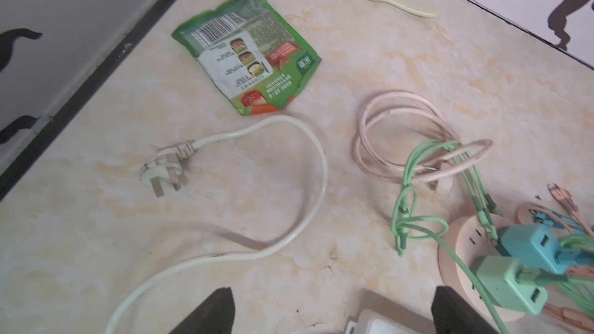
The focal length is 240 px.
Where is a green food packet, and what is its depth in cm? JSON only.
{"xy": [259, 62], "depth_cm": 29.2}
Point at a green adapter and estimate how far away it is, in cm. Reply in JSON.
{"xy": [497, 270], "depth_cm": 21.8}
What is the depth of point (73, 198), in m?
0.218
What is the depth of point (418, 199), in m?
0.292
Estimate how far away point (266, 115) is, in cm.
28.2
